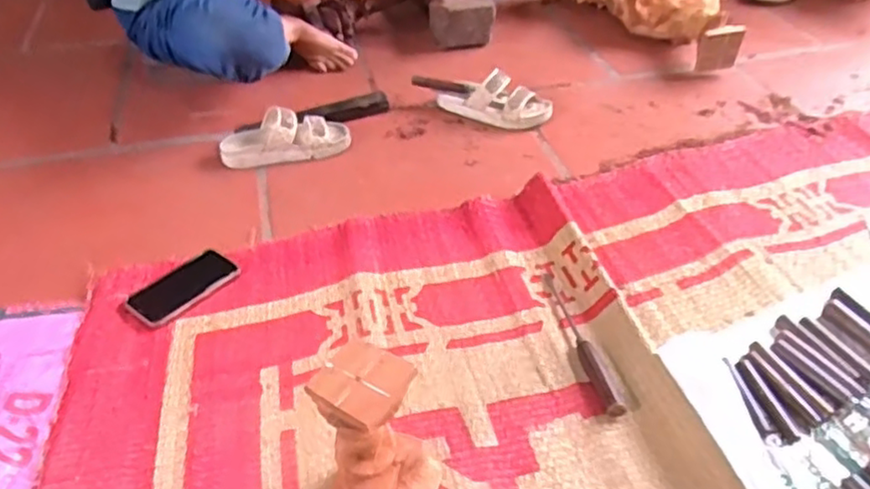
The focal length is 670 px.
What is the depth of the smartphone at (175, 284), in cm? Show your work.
Opposite edges: (135, 317), (229, 259)
True size across the view ~ 15.5 cm
Size in the image = sqrt((229 - 135)**2 + (317 - 259)**2) = 110 px
Depth = focal length * true size / size in the image = 670 * 15.5 / 110 = 94.4 cm
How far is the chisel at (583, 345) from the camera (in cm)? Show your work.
Opposite edges: (544, 274), (620, 415)
True size across the view ~ 20.6 cm
Size in the image = sqrt((620 - 544)**2 + (415 - 274)**2) = 160 px
Depth = focal length * true size / size in the image = 670 * 20.6 / 160 = 86.3 cm
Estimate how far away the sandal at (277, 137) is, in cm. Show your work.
Opposite edges: (219, 145), (349, 128)
True size across the view ~ 23.6 cm
Size in the image = sqrt((349 - 219)**2 + (145 - 128)**2) = 131 px
Depth = focal length * true size / size in the image = 670 * 23.6 / 131 = 120.7 cm
